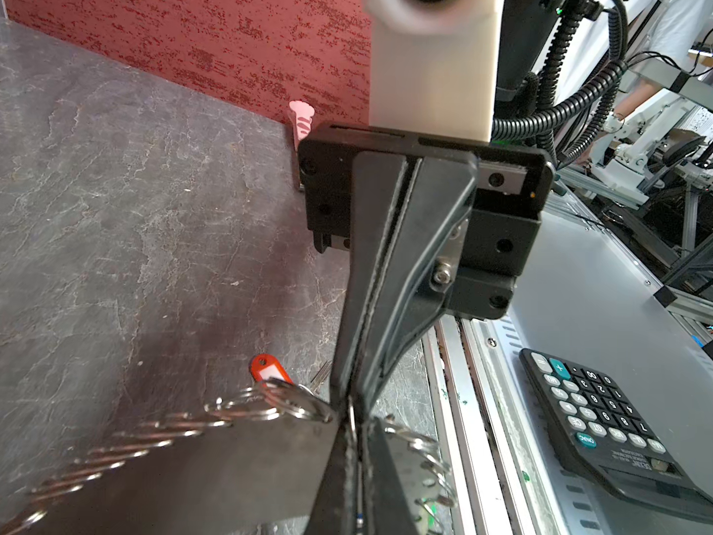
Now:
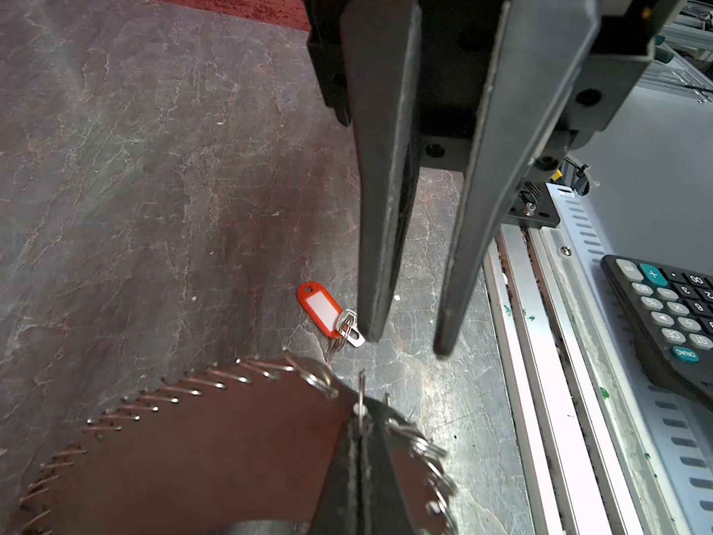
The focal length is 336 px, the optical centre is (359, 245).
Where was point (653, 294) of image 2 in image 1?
[560, 385]
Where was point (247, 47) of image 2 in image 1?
[221, 126]
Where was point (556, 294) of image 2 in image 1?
[485, 380]
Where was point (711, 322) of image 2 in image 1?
[603, 412]
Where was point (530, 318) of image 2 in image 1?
[463, 402]
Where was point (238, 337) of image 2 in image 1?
[185, 408]
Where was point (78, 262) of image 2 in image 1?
[11, 313]
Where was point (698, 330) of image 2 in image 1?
[594, 419]
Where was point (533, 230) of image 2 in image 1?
[465, 321]
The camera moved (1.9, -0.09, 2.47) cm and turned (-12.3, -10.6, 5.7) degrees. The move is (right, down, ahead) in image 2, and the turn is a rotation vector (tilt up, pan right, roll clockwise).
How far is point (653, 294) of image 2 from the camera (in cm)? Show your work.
Match in image 1: (560, 385)
Lens distortion: small, but non-square pixels can throw off triangulation
Depth by eye ≈ 27.2 cm
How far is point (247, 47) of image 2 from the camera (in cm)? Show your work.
Match in image 1: (221, 126)
Lens distortion: small, but non-square pixels can throw off triangulation
Depth by eye ≈ 47.0 cm
